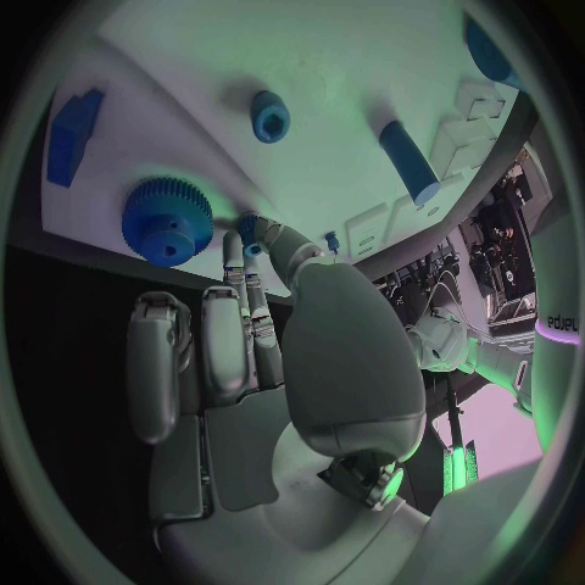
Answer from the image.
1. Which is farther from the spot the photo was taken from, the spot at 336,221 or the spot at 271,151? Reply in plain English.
Between the spot at 336,221 and the spot at 271,151, the more distant from the lens is the spot at 336,221.
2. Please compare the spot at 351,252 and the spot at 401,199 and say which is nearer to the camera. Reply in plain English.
In this photo, of the spot at 351,252 and the spot at 401,199, the one closer to the camera is the spot at 401,199.
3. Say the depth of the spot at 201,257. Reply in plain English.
The spot at 201,257 is at a depth of 0.14 m.
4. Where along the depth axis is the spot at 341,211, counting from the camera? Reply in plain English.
Relative to the camera, the spot at 341,211 sits at a depth of 0.15 m.
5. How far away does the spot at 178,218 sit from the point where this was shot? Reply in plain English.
Along the camera's viewing axis, the spot at 178,218 is 0.08 m out.
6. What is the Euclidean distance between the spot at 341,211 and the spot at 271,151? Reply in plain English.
Going straight from the spot at 341,211 to the spot at 271,151 covers 0.10 m.
